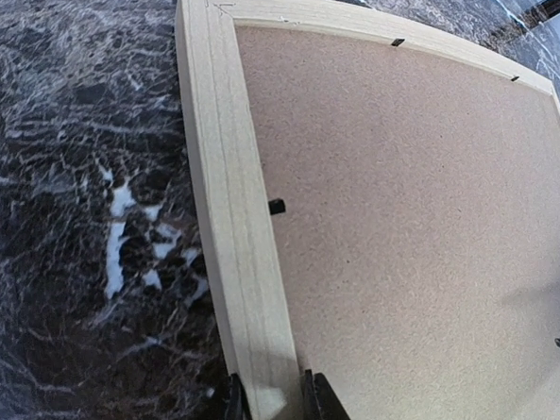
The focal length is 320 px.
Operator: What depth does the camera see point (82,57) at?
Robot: 10.4 centimeters
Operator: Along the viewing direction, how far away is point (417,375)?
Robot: 12.1 centimeters
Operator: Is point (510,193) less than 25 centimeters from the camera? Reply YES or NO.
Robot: YES
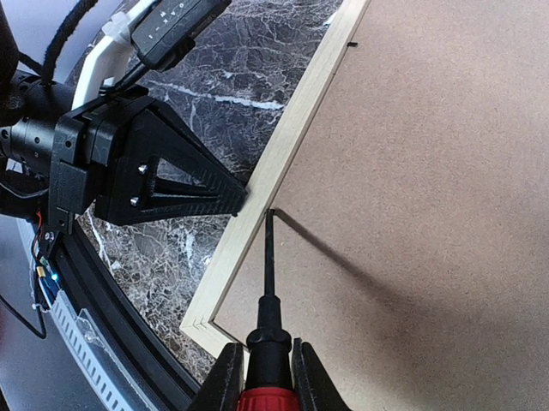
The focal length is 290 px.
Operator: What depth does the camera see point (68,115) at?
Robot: 10.5 centimeters
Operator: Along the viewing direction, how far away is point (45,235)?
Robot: 29.8 centimeters
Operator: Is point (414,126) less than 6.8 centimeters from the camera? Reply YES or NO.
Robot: NO
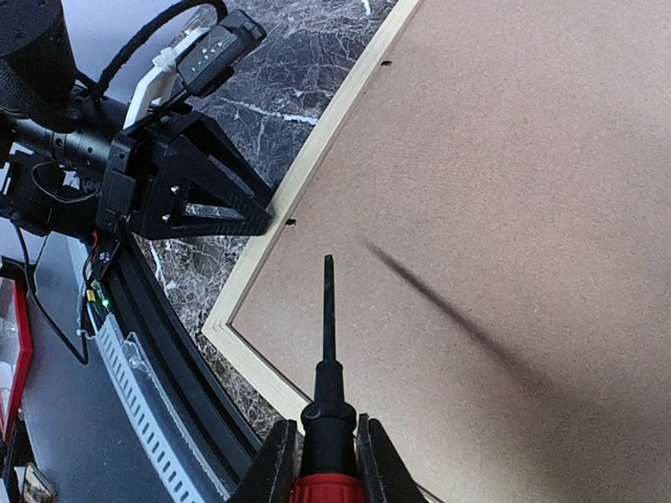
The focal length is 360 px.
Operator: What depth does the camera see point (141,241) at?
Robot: 35.2 centimeters
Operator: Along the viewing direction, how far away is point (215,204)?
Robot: 25.0 centimeters
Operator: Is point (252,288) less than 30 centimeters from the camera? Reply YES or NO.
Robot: YES
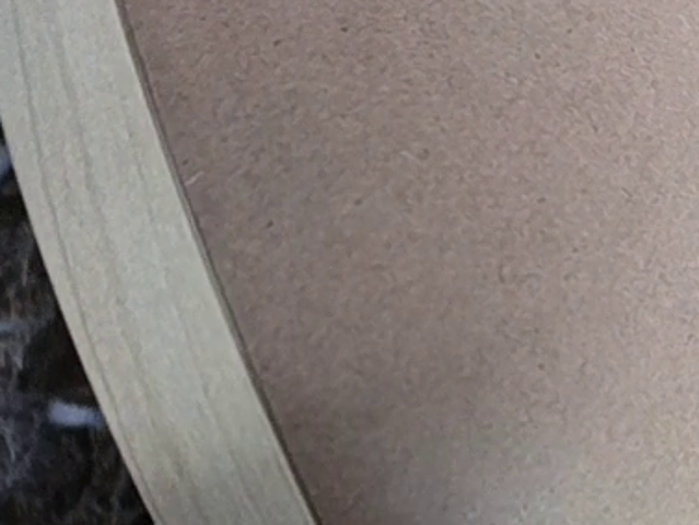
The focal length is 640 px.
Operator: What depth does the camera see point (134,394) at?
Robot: 8.2 centimeters
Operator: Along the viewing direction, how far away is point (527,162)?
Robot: 10.4 centimeters
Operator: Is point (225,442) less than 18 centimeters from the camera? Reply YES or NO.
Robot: YES
